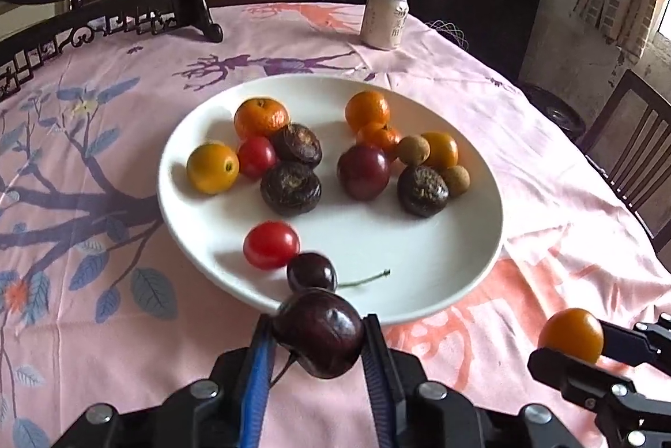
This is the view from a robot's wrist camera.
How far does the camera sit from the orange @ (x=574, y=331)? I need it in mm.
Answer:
125 millimetres.
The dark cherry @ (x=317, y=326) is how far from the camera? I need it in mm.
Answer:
106 millimetres.
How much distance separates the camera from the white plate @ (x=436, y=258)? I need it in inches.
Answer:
9.3 inches.
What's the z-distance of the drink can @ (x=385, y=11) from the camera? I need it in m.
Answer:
0.437 metres.
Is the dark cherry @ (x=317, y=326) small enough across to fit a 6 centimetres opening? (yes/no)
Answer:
Yes.
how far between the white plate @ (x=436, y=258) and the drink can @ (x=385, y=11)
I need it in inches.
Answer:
15.6 inches.
